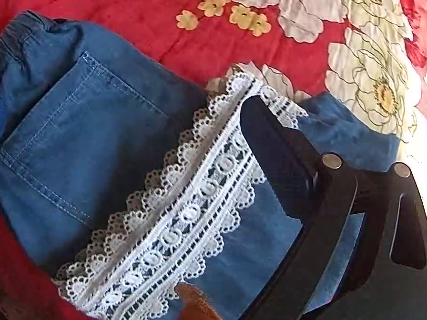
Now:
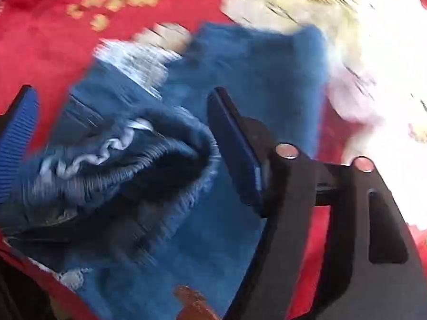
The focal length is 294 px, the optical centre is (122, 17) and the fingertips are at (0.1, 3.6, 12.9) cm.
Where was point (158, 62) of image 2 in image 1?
[290, 112]
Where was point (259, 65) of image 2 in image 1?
[362, 148]
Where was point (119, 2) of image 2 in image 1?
[214, 9]
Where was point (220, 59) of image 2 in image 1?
[339, 133]
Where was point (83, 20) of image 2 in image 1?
[160, 4]
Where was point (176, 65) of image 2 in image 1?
[305, 121]
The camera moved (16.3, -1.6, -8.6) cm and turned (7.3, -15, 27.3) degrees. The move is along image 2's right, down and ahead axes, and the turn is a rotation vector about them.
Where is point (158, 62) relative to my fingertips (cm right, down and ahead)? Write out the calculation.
Same point in image 1: (290, 112)
Lens distortion: too large to triangulate
Estimated depth ~ 21.6 cm
Right of the camera = (x - centre x) * depth / focal length = (158 - 122) * 21.6 / 294 = 2.6 cm
Down from the camera = (y - centre y) * depth / focal length = (62 - 17) * 21.6 / 294 = 3.3 cm
Offset = (right, down, depth) - fingertips = (2.6, 3.3, 21.6) - (0.1, 3.6, 12.9) = (2.5, -0.3, 8.7) cm
Between the fingers? no
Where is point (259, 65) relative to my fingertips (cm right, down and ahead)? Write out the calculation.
Same point in image 1: (362, 148)
Lens distortion: too large to triangulate
Estimated depth ~ 17.2 cm
Right of the camera ~ 8.8 cm
Down from the camera ~ 3.0 cm
Offset = (right, down, depth) - fingertips = (8.8, 3.0, 17.2) - (0.1, 3.6, 12.9) = (8.7, -0.6, 4.3) cm
Between the fingers? no
